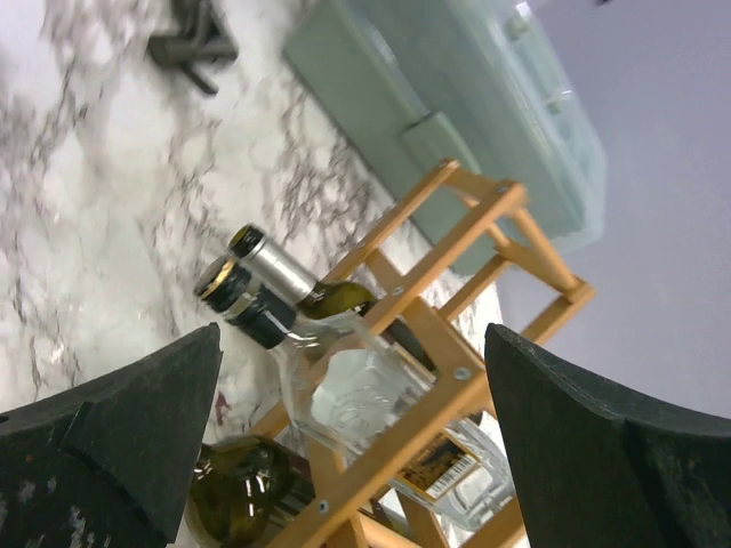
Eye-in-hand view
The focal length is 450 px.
- Tell me the along-axis distance from the gripper's tips to the wine bottle at (318, 299). Use centimeters.
- about 13.8 cm
- How much space is there between your fingertips and the wine rack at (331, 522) (centimeters)?
- about 13.5 cm
- Does the wine bottle at (318, 299) appear on the right-hand side relative to the gripper?
- no
